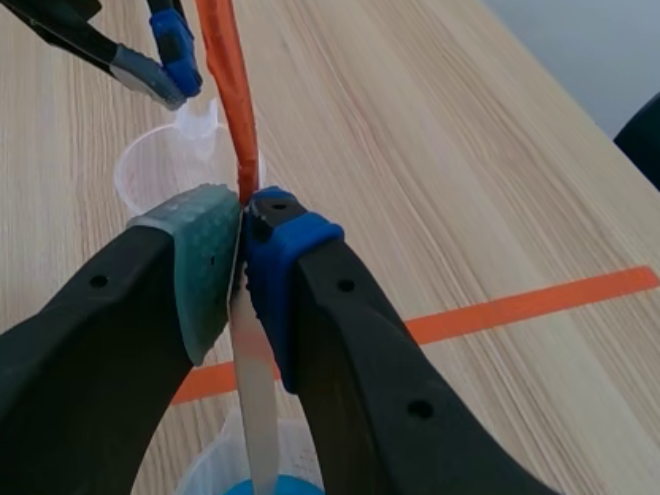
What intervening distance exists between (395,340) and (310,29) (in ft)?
2.073

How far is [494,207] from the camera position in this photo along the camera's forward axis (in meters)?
0.513

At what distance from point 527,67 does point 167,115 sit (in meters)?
0.374

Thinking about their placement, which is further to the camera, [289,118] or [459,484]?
[289,118]

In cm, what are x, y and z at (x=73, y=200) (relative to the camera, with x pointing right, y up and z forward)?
(-20.2, 3.7, 47.8)

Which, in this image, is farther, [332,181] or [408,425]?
[332,181]

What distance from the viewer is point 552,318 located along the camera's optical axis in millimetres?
448

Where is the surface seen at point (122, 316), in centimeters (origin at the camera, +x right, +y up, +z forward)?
(-2.8, -0.9, 8.5)

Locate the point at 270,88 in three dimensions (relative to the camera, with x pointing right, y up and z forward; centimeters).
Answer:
(-5.8, 15.4, 58.8)

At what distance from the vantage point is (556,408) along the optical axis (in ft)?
1.330

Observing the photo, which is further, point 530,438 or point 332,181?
point 332,181

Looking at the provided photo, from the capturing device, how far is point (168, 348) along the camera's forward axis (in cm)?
10.1

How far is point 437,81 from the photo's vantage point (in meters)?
0.618

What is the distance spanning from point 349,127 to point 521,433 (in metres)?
0.296

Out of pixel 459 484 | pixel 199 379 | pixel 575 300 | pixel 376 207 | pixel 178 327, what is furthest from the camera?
pixel 376 207

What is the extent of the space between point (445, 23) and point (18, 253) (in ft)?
1.655

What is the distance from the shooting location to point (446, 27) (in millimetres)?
684

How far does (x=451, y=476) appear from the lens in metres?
0.061

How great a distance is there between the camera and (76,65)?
58.3 centimetres

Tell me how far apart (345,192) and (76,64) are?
0.303 m

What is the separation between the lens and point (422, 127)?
22.43 inches

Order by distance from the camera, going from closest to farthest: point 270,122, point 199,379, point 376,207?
1. point 199,379
2. point 376,207
3. point 270,122
